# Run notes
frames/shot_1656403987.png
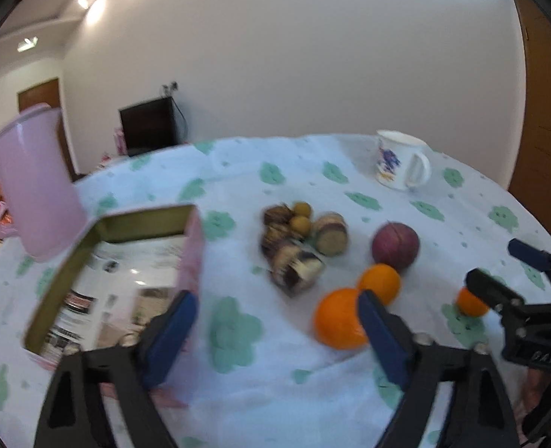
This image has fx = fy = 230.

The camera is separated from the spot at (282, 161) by 0.425 m.
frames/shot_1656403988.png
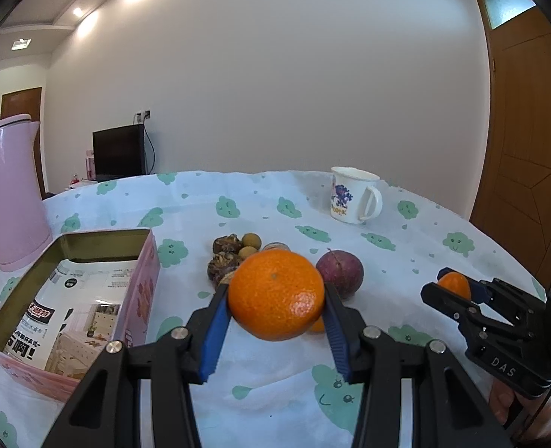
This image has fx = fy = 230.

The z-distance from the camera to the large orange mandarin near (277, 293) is 0.094 m.
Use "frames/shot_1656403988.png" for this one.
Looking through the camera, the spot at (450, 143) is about 1.051 m away.
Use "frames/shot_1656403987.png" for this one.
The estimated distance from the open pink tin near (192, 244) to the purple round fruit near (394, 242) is 0.183 m.
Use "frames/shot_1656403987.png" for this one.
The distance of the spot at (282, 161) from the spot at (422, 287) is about 0.326 m.
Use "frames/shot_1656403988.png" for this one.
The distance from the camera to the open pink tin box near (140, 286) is 0.171 m.
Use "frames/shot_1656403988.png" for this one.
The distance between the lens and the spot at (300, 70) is 1.149 m.
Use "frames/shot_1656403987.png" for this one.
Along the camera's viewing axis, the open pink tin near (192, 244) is 0.197 m out.
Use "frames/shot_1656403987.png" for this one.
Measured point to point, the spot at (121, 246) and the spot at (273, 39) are 1.422 m apart.
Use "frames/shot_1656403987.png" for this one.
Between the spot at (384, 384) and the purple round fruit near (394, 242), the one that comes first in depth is the spot at (384, 384).
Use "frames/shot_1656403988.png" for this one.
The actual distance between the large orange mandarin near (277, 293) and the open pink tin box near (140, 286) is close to 0.144 m.
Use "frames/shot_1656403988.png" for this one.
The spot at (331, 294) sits 0.102 m from the camera.
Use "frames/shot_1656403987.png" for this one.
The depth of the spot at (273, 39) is 1.064 m.
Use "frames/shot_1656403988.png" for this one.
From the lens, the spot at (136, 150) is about 1.484 m away.
